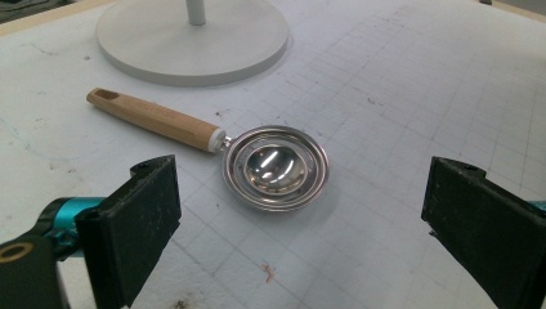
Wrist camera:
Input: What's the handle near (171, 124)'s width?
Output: 20 millimeters
